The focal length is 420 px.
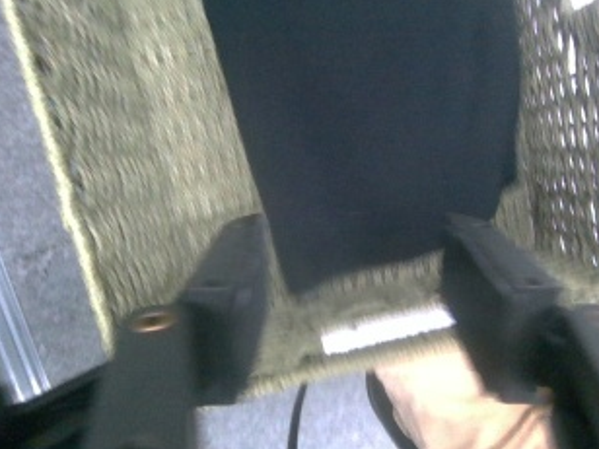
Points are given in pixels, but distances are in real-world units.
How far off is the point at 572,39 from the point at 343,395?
96.6 cm

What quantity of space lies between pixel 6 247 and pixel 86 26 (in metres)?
0.92

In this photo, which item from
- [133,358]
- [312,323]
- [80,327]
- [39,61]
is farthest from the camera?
[80,327]

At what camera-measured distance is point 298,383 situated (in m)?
0.20

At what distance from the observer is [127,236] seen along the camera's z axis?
222 millimetres

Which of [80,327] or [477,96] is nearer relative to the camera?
[477,96]

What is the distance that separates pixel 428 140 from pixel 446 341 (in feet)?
0.44

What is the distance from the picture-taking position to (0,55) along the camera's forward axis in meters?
0.90

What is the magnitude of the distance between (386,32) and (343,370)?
0.20 m

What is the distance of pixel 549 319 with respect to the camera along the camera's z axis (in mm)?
68

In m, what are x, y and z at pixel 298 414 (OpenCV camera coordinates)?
(-0.002, 0.475, 1.052)

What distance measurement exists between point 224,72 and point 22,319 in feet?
3.21

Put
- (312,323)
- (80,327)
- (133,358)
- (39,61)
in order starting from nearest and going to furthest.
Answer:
(133,358)
(39,61)
(312,323)
(80,327)

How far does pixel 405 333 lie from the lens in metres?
0.22

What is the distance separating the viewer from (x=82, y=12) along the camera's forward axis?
0.733 feet

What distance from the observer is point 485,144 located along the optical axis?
280mm

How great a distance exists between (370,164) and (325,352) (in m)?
0.13

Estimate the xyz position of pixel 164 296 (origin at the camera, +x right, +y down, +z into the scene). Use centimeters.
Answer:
(-8.0, 4.3, 25.3)

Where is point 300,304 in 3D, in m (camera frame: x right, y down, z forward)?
(0.001, 0.056, 0.298)

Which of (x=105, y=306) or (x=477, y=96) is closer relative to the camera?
(x=105, y=306)

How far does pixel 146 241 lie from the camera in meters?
0.24

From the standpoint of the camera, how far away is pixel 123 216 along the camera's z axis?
224 millimetres

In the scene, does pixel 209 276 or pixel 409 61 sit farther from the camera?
pixel 409 61
